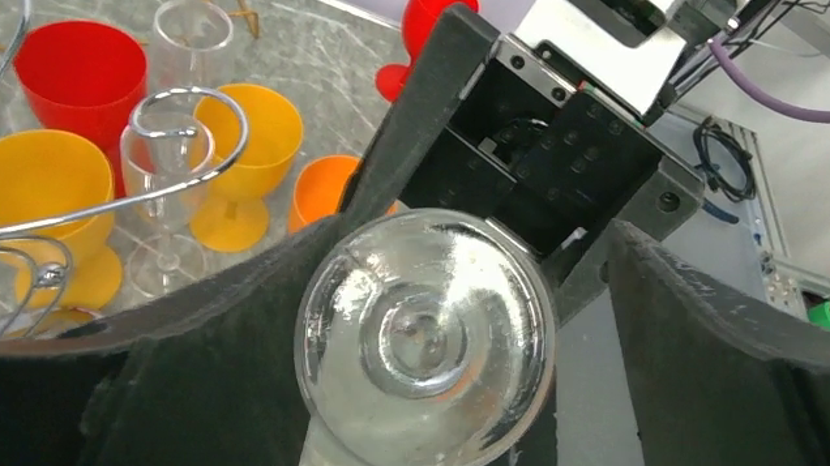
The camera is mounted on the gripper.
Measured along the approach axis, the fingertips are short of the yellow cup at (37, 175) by 16.3 centimeters.
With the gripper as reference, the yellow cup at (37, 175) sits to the left.
